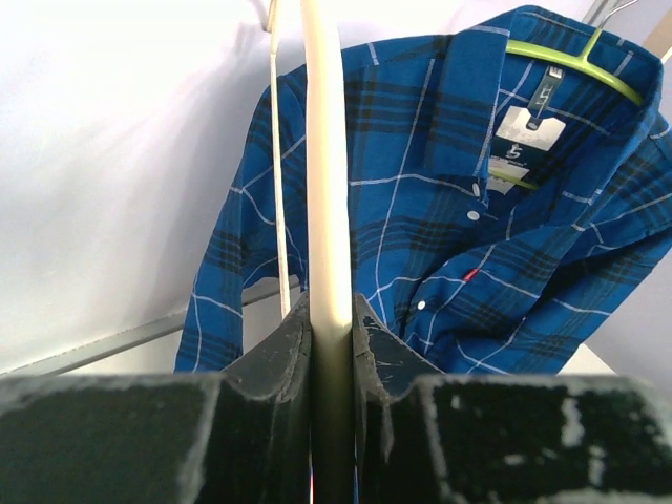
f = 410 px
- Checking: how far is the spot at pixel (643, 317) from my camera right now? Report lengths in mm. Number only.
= 783
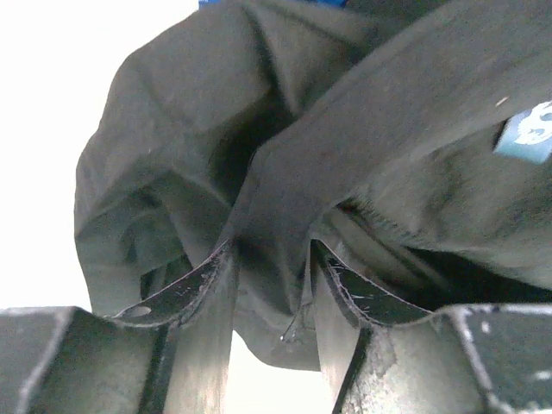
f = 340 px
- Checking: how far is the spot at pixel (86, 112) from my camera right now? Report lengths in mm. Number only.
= 272
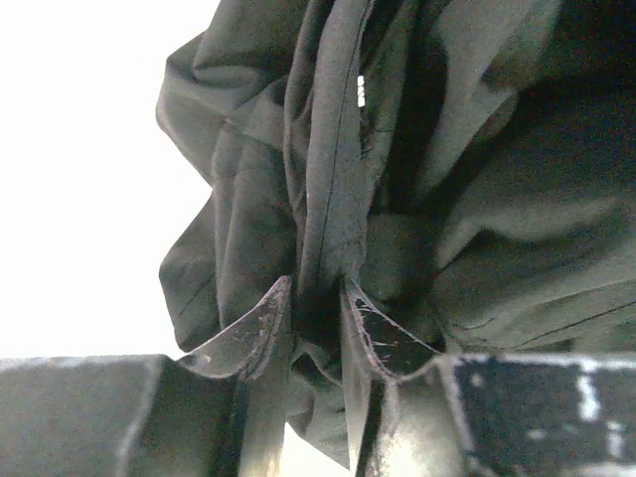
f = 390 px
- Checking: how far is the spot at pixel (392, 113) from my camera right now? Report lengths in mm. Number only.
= 160
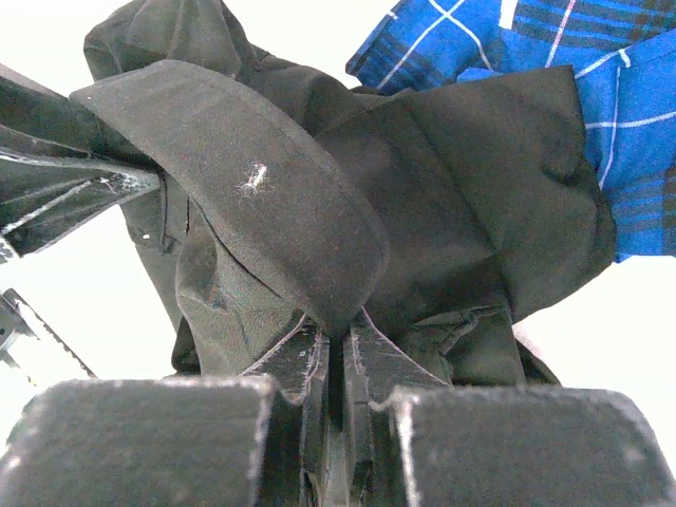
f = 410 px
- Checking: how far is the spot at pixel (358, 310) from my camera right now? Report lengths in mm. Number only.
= 119
